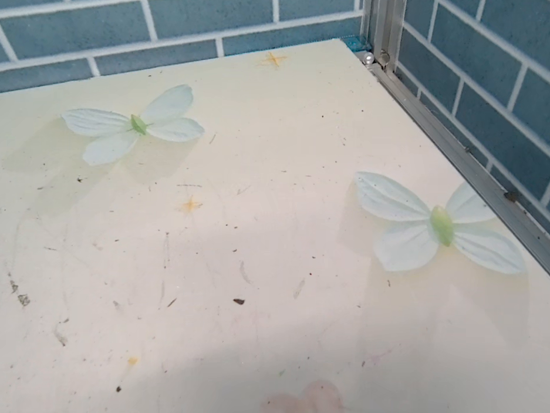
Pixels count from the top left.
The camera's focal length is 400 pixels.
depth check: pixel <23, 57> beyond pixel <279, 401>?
yes
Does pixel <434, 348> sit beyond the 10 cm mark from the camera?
yes
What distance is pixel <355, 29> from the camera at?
Approximately 46.8 cm.
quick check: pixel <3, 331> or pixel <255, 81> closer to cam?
Should be pixel <3, 331>.
